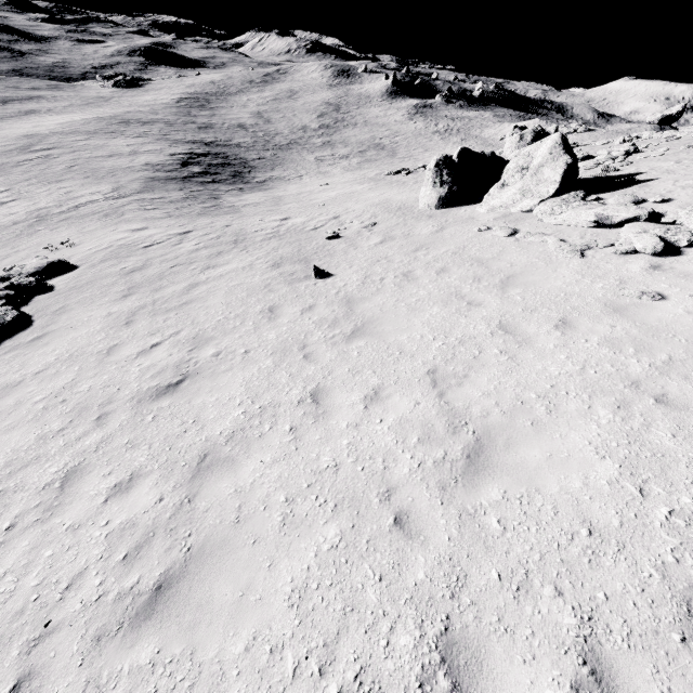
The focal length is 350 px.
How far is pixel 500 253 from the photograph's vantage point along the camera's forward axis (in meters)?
10.7

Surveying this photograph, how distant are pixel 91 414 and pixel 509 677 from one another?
7703 mm

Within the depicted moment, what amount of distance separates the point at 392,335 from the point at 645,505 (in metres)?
5.03

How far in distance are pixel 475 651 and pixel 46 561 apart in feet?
17.2

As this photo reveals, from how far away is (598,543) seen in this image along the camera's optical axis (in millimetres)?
3717

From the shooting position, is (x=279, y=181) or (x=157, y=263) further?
(x=279, y=181)

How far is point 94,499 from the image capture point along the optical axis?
5.20 metres

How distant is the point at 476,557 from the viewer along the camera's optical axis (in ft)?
12.6

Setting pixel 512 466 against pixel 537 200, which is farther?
pixel 537 200

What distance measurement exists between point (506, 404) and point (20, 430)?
8970mm

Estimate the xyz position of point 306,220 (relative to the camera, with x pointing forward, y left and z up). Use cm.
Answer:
(1980, 226, 721)

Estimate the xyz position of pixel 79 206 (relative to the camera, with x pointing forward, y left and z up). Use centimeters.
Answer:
(2375, 1829, 961)

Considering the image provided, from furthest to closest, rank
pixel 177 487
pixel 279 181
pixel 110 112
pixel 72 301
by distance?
pixel 110 112, pixel 279 181, pixel 72 301, pixel 177 487

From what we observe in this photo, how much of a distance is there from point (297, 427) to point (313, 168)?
44.9m

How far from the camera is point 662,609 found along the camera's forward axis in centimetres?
318

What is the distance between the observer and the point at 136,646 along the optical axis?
3.60 metres

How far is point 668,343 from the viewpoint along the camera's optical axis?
19.7 ft

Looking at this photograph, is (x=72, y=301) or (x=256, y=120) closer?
(x=72, y=301)

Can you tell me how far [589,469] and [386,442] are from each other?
8.72ft

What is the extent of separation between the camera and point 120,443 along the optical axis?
241 inches

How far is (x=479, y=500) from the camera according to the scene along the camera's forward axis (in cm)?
436

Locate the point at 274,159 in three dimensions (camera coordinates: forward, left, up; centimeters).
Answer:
(4650, 966, 2507)

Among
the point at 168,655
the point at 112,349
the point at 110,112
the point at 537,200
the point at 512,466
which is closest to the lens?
the point at 168,655
